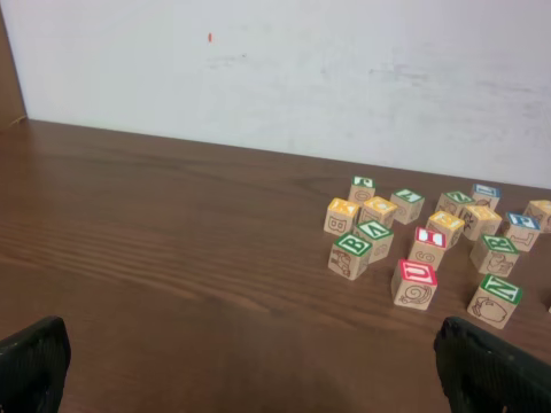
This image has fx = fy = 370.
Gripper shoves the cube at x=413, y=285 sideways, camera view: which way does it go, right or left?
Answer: Right.
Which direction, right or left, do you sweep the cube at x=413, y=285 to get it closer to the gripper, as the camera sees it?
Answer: Left.
